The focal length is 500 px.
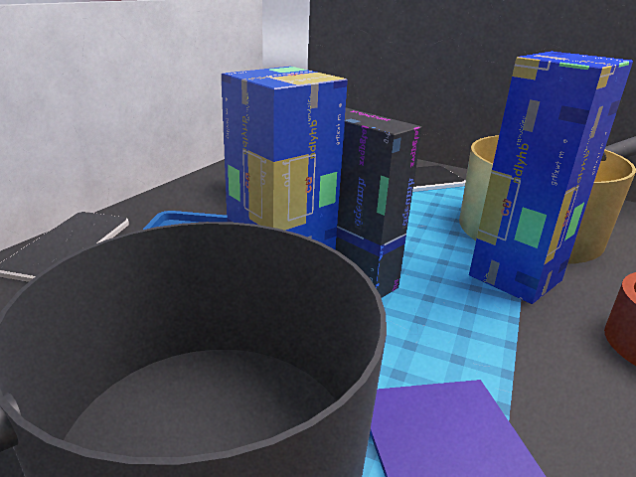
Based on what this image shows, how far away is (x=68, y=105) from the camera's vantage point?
62.2 cm

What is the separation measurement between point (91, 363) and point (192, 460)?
0.190 m

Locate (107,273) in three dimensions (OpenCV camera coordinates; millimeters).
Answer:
(-140, 24, 326)

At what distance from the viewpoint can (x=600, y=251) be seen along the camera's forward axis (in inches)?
22.62

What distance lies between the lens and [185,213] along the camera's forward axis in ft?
1.979

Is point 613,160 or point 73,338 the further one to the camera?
point 613,160

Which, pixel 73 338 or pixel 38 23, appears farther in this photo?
pixel 38 23

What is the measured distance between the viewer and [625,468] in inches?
12.91

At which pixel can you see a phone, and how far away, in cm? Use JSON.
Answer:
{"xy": [60, 244], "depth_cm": 52.7}

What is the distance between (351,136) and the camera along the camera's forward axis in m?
0.431

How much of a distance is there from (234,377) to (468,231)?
0.357m

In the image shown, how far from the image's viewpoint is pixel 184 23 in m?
0.756

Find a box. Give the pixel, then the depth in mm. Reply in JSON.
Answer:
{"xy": [545, 168], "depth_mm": 438}

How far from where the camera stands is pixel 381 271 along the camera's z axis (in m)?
0.462

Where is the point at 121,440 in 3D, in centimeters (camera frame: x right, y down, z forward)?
(-12.6, 13.0, 31.5)

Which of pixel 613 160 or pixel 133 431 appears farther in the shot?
pixel 613 160

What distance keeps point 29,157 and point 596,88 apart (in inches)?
23.65

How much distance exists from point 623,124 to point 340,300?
66.6 centimetres

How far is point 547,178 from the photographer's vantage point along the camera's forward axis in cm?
44.0
